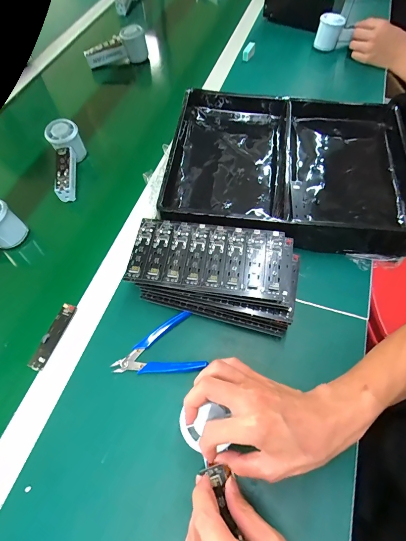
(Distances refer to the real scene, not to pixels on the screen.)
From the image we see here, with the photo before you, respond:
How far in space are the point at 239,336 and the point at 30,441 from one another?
0.910ft

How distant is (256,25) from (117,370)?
0.96 metres

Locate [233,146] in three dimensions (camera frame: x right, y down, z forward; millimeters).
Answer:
(54, -218, 529)

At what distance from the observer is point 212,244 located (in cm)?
39.9

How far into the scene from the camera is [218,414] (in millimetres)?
297

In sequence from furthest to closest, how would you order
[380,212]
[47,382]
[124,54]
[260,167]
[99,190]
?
[124,54] → [99,190] → [260,167] → [380,212] → [47,382]

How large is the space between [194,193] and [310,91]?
2.102 feet

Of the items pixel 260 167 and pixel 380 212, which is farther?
pixel 260 167

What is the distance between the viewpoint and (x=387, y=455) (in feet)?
1.25

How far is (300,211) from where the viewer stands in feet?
1.48

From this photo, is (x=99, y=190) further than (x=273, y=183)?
Yes

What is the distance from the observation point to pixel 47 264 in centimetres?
61.6

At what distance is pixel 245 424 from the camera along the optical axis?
0.817 feet

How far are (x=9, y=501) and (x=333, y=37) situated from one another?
1.06 meters

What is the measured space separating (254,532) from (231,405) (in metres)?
0.09

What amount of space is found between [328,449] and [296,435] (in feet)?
0.10

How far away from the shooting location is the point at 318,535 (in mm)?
309

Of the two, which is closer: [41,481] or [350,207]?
[41,481]

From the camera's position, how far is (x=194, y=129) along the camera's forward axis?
1.800 feet

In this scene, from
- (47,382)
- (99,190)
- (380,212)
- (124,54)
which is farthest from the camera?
(124,54)

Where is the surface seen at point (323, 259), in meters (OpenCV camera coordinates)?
(0.185, -0.017, 0.460)

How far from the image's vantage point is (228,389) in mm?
273

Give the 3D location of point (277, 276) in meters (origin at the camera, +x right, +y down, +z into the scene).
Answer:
(0.092, 0.008, 0.372)
